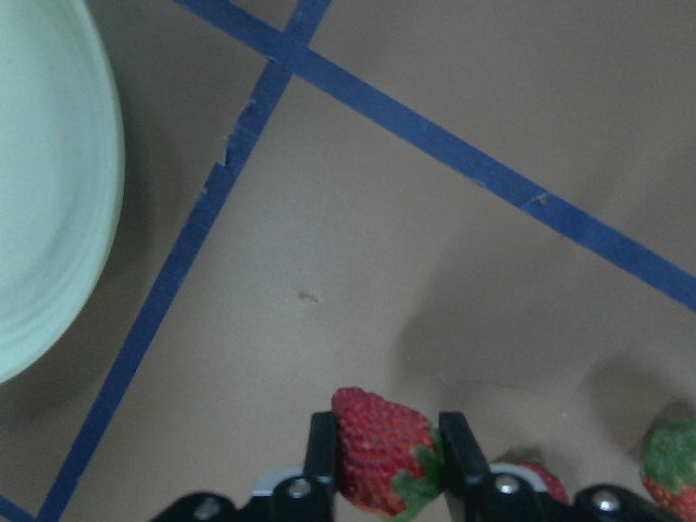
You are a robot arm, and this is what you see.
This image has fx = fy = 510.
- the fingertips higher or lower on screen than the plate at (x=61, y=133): lower
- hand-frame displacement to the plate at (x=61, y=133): left: 11.6 centimetres, up: 10.2 centimetres and forward: 2.9 centimetres
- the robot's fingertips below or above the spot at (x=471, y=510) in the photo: above
